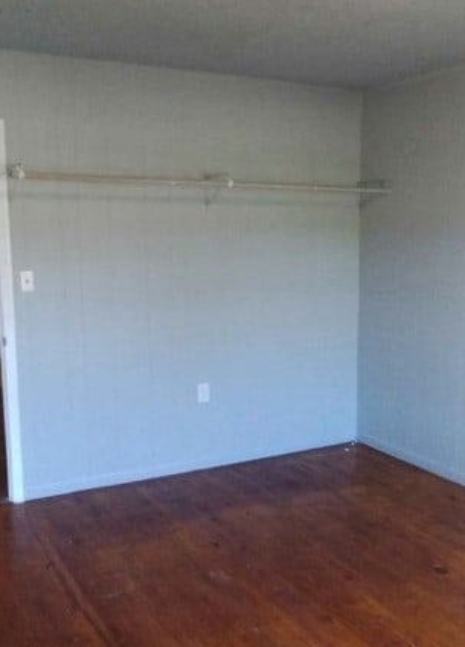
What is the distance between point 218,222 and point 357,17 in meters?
1.54

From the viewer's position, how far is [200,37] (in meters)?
3.46

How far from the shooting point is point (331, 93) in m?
4.73

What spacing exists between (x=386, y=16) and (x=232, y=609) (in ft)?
8.55

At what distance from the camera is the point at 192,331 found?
14.3 ft

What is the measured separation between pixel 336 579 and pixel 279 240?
2336 millimetres

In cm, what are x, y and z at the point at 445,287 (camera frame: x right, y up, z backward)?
(128, 21, -424)

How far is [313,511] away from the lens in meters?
3.79

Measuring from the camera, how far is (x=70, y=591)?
2.91m

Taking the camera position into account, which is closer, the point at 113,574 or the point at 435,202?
the point at 113,574

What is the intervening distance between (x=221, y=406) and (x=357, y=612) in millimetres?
1966

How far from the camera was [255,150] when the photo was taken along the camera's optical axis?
4.49 metres

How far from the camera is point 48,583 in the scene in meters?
2.97

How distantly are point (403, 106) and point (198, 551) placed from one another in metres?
3.01

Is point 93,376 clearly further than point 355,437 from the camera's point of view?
No

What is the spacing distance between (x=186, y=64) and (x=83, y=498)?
2.53 metres

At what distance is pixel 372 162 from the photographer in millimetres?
4807

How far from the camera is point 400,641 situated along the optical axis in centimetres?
253

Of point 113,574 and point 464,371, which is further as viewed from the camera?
point 464,371

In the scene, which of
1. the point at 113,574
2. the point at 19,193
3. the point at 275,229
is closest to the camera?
the point at 113,574

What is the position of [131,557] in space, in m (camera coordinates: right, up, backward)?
(-0.48, -1.12, -3.23)

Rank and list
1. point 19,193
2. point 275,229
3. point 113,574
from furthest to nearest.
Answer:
point 275,229
point 19,193
point 113,574

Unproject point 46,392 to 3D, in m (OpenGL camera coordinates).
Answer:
(-1.06, -0.40, -3.93)
